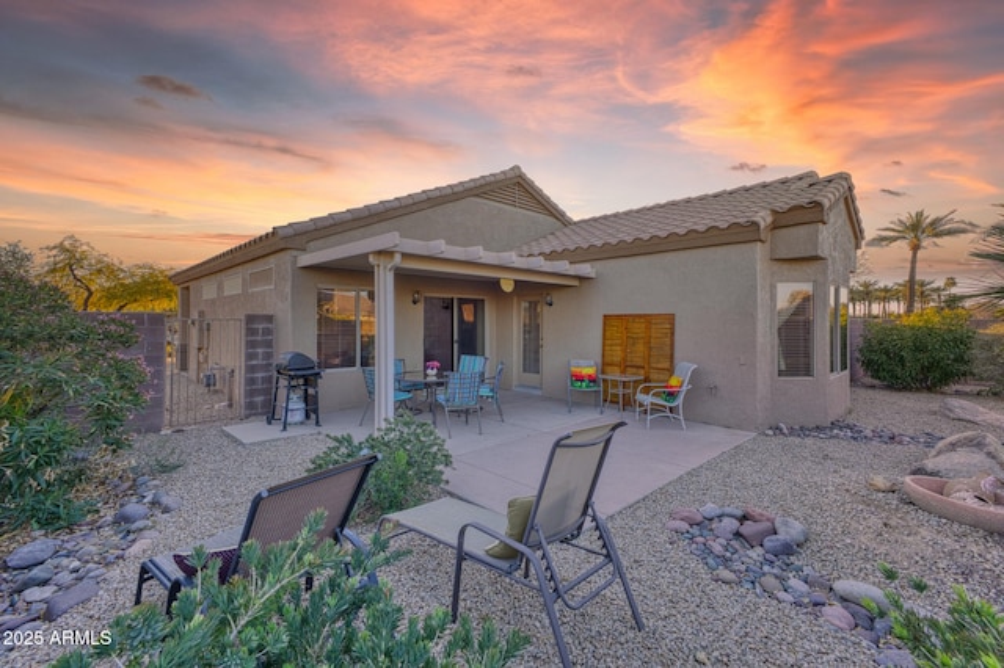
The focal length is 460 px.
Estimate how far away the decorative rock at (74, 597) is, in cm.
292.2
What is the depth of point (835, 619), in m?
2.801
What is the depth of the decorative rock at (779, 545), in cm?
363.1
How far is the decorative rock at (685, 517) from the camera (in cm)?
418.8
